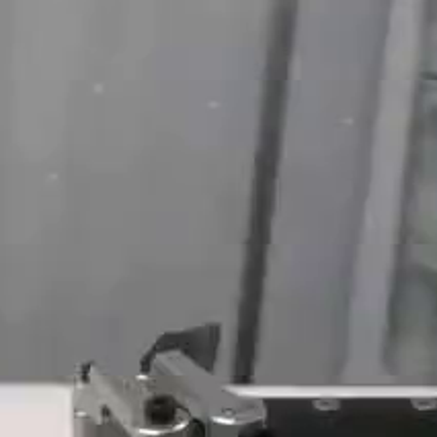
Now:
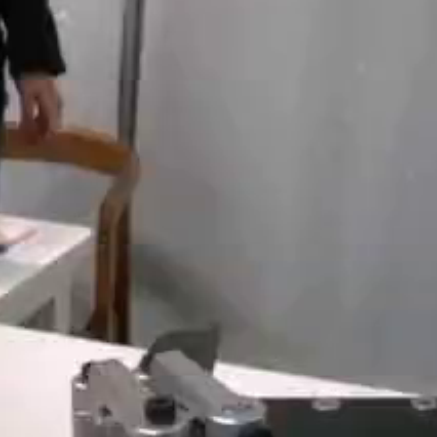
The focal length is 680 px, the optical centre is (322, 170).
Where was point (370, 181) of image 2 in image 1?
[33, 190]
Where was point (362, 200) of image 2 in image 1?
[25, 210]
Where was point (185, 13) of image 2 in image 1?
out of view
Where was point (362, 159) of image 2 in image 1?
[23, 166]
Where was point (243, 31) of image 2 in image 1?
out of view
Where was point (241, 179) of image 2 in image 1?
out of view
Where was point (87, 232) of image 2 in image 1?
out of view
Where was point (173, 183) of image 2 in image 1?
out of view
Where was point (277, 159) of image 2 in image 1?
out of view
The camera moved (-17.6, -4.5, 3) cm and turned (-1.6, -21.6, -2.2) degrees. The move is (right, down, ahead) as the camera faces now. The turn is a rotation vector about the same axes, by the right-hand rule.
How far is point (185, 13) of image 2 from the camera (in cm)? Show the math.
Same point in image 1: out of view, so can't triangulate
Depth by eye ≈ 178.0 cm
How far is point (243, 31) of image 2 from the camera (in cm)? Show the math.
Same point in image 1: out of view, so can't triangulate
Depth by eye ≈ 177.0 cm
